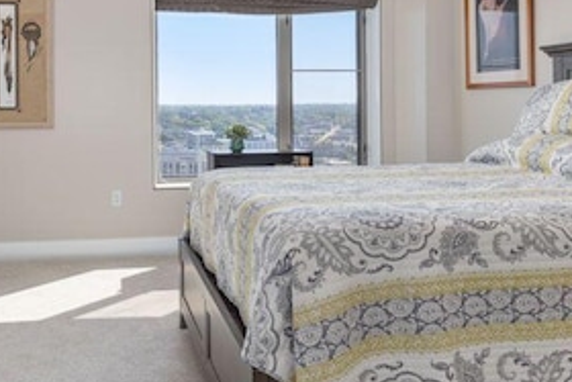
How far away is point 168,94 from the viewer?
5.02 meters

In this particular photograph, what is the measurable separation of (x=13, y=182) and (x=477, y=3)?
3470mm

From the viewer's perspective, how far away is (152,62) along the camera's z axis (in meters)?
4.80

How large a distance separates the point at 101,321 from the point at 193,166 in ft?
6.70

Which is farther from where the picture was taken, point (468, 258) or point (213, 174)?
point (213, 174)

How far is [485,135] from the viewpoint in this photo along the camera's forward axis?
4.65 metres

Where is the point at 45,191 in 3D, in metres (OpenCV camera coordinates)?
(-1.79, 0.00, 4.64)

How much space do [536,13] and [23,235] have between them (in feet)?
12.1

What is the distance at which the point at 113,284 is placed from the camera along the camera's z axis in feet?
13.2

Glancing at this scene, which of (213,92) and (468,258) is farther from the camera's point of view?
(213,92)

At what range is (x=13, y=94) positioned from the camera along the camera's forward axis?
14.7ft

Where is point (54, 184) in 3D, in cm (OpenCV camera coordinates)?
(-173, -4, 465)

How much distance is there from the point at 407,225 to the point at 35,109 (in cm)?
362

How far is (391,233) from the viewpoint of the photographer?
1.67 metres

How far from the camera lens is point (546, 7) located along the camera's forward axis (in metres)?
4.01

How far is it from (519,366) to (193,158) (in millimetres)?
3680

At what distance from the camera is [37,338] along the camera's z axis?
303cm

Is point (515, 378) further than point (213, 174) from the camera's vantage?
No

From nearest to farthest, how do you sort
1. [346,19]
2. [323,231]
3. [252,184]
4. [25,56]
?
[323,231] < [252,184] < [25,56] < [346,19]

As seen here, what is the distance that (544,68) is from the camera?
4.06 metres

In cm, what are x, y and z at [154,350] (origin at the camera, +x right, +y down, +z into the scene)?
(-61, 72, 295)

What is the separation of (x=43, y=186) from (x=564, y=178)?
3403mm

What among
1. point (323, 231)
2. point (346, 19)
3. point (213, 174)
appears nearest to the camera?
point (323, 231)
